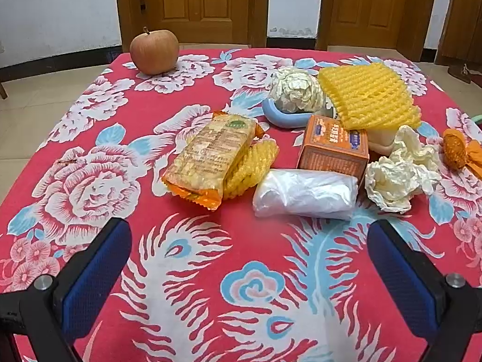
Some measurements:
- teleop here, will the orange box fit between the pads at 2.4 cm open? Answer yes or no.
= No.
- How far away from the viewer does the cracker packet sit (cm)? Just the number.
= 19.3
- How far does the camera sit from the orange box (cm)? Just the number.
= 19.4
